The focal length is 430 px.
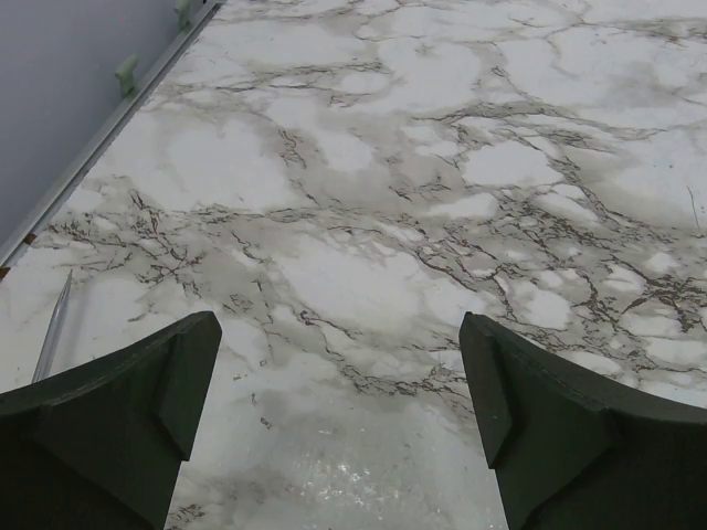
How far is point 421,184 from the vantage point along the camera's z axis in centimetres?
26.1

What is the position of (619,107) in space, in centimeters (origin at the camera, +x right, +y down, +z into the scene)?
(17.6, -10.9, 28.7)

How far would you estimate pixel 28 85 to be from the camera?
0.296 metres

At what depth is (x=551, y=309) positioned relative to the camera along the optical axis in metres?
0.213

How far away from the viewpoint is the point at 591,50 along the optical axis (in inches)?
12.69

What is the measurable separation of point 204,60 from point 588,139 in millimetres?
293

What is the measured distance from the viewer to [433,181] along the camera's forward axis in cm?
26.2

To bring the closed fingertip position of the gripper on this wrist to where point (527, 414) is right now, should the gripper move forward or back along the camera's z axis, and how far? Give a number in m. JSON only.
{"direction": "back", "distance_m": 0.051}

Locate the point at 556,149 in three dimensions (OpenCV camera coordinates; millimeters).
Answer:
(125, -76, 270)

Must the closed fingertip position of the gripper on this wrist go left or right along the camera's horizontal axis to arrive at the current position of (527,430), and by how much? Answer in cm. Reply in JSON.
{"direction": "right", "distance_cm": 4.6}

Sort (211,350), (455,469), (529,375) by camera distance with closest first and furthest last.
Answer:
(529,375) < (211,350) < (455,469)

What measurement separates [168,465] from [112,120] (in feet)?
1.028

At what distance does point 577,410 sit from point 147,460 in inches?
3.75

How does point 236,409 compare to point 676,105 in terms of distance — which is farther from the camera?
point 676,105

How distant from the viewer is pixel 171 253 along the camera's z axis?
0.246 metres

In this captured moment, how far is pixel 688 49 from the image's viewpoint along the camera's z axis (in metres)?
0.316

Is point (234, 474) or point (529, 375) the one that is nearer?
point (529, 375)

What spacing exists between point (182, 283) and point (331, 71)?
0.199 meters

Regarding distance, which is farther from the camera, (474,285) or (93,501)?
(474,285)

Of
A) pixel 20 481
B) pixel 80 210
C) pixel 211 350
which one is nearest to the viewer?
pixel 20 481

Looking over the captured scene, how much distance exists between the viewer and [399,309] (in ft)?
0.716

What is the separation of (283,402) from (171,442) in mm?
84

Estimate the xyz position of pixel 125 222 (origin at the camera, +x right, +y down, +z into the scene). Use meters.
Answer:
(-0.140, -0.029, 0.260)

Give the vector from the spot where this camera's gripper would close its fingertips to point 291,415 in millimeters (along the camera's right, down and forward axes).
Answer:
(-23, 46, 44)

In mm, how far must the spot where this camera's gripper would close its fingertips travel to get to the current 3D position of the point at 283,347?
71

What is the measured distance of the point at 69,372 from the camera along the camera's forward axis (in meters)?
0.093

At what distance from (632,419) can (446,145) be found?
0.787 ft
